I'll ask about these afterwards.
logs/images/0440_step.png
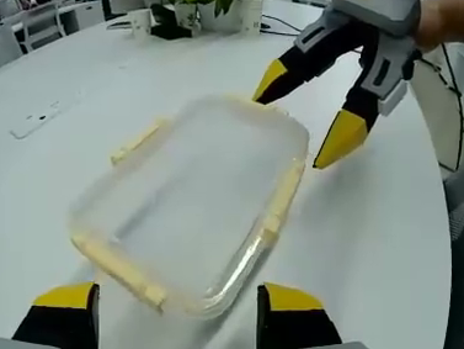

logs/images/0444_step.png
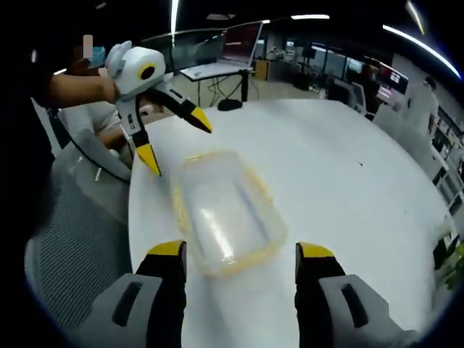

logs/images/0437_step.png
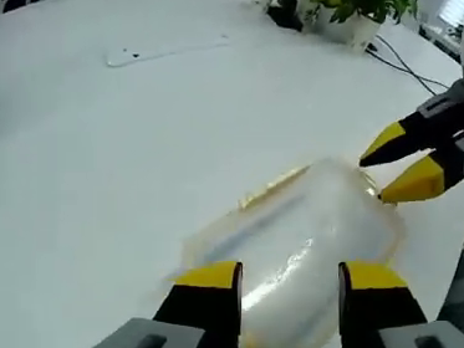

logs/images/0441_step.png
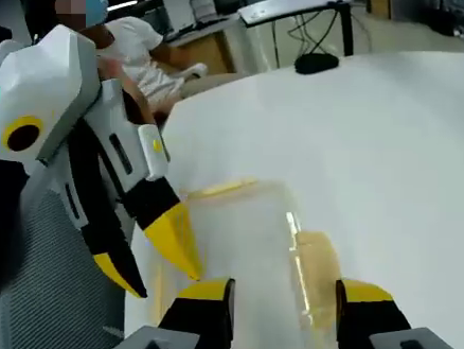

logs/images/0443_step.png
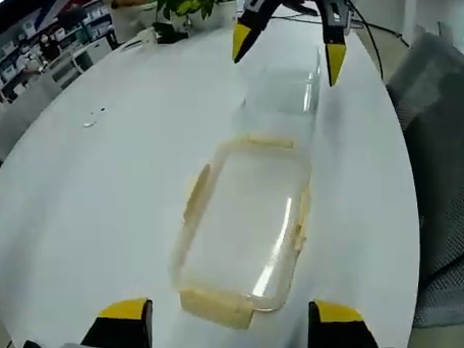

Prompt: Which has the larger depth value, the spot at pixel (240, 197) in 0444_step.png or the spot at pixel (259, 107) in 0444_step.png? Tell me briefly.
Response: The spot at pixel (259, 107) in 0444_step.png.

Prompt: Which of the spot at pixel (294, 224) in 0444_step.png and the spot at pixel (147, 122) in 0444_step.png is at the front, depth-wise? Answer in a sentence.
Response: The spot at pixel (294, 224) in 0444_step.png is closest.

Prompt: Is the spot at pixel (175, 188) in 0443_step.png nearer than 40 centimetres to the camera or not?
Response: yes

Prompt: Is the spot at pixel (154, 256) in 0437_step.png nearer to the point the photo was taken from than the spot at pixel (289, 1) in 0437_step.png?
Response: yes

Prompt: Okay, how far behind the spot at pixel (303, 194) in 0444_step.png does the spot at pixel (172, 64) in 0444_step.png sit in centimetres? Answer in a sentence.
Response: I'd say 335.6 centimetres.

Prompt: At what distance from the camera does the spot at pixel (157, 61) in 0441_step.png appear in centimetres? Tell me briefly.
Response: About 86.4 centimetres from the camera.

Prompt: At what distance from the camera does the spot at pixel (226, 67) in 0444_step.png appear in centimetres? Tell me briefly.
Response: Maybe 58.2 centimetres.

